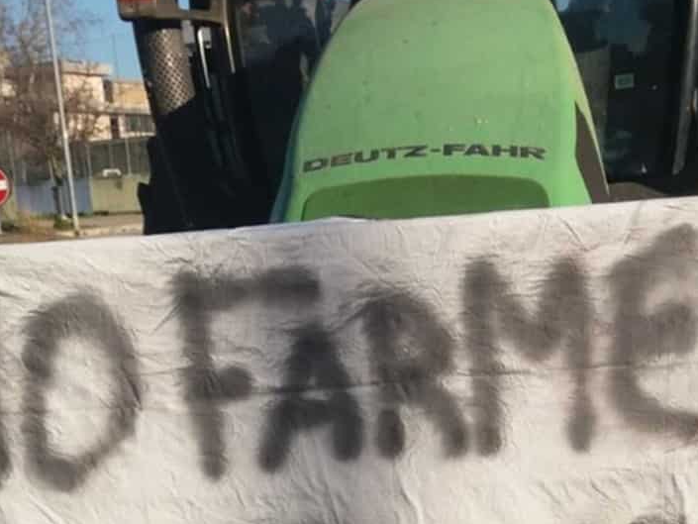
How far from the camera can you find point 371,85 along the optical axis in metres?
2.42

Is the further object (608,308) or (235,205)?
(235,205)

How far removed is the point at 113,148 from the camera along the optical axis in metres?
37.2

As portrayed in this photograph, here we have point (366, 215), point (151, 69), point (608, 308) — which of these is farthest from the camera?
point (151, 69)

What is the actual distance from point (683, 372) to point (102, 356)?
3.41 feet

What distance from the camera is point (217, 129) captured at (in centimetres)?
353

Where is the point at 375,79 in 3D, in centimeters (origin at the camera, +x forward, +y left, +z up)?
(244, -6, 43)

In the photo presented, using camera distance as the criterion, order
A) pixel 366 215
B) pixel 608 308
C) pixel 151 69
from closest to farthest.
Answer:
1. pixel 608 308
2. pixel 366 215
3. pixel 151 69

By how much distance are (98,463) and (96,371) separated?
0.55ft

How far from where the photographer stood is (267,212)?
338 cm

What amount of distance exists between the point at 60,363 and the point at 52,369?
0.07 ft

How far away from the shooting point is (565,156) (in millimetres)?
2220

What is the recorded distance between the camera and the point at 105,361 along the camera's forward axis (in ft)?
6.22

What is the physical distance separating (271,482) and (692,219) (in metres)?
0.88

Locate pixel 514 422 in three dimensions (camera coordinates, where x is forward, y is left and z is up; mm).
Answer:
(1845, -296, -287)

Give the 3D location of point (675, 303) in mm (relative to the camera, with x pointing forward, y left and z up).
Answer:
(1783, -571, -73)

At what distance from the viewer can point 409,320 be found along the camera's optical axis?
6.00 feet

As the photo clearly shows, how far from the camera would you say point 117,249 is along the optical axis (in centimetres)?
187

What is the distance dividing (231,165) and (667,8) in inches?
58.7

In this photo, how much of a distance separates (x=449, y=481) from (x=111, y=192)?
3455 cm

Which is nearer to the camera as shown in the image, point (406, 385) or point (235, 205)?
point (406, 385)

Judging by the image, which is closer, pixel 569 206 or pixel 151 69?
pixel 569 206

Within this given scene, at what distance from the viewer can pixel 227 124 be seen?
352 centimetres
